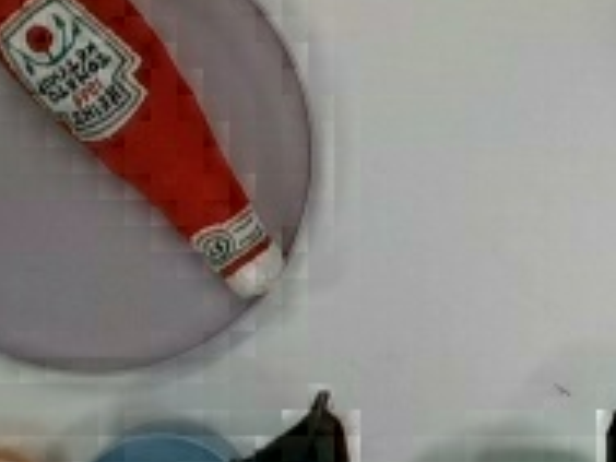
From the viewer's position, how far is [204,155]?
0.544 metres

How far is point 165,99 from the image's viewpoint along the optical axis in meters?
0.535

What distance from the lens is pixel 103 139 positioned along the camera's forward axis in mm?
535

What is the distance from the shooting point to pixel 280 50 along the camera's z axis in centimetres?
58.9

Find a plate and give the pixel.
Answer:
(67, 149)

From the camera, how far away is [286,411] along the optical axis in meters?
0.589

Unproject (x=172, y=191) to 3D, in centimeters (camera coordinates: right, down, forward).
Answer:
(-7.3, -2.1, 54.0)

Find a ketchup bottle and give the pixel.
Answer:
(122, 99)

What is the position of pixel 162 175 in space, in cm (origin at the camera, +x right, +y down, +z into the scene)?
(-7.8, -3.0, 53.8)

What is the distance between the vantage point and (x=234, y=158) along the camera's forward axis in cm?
58.4

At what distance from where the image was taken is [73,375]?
578mm

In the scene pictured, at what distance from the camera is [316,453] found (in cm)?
14.2
